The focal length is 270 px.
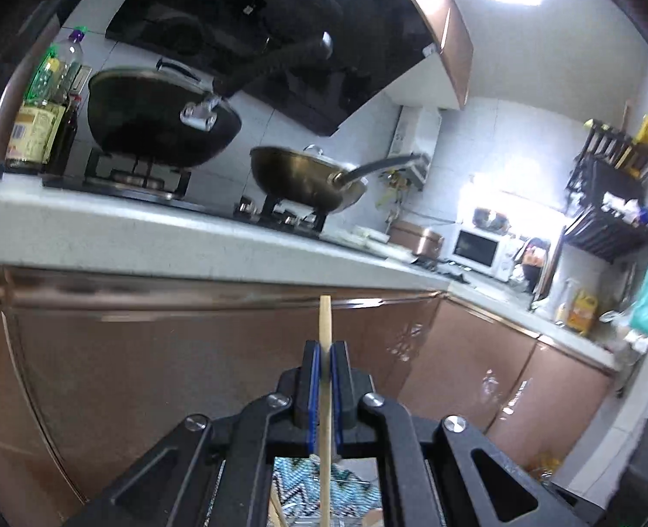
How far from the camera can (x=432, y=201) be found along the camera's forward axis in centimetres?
157.5

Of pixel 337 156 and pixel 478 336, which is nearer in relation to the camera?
pixel 478 336

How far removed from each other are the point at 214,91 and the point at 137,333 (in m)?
0.300

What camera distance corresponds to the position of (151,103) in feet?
0.839

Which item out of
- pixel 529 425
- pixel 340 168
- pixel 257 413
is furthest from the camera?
pixel 529 425

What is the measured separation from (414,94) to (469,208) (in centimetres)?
75.1

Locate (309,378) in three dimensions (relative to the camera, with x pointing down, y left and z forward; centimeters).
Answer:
(4.3, 0.5, 9.3)

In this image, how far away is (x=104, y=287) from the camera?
0.485 ft

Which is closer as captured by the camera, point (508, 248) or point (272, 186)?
point (272, 186)

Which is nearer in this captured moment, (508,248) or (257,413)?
(257,413)

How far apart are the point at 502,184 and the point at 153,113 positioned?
1.725m

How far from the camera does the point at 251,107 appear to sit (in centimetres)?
73.4

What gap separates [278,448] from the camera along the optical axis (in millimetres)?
63

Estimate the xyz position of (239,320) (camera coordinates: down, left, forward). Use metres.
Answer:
(0.060, 0.089, 0.265)

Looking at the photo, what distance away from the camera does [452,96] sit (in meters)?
0.965

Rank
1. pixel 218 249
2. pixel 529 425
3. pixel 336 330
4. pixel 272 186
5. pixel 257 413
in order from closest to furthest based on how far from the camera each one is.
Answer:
1. pixel 257 413
2. pixel 218 249
3. pixel 336 330
4. pixel 272 186
5. pixel 529 425

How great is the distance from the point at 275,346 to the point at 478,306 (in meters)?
0.879

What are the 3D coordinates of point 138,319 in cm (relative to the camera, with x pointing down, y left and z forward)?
(4.4, 15.4, 17.7)

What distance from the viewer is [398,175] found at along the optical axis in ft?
4.691

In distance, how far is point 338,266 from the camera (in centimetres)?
35.6

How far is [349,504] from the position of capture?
0.911 feet

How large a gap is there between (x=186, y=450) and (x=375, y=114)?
1.442m

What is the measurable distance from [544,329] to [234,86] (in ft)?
3.742
